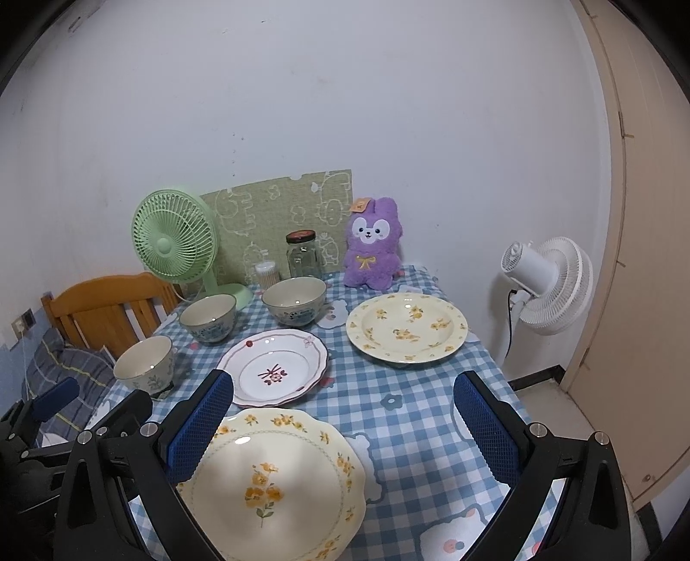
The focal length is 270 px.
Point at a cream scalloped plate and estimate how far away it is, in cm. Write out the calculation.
Location: (406, 328)
Edges: (346, 328), (467, 328)
Size in the image = 467 - 346 = 121 px
Actual size: about 20.2 cm
Distance from the camera = focal length * actual size / size in the image = 270 * 20.2 / 121 = 45.1 cm
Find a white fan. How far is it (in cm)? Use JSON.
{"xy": [554, 275], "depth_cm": 53.9}
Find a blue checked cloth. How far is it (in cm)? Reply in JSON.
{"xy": [432, 490], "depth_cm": 21.0}
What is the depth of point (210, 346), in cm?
48.3
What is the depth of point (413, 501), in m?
0.202
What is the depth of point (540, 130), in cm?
54.0
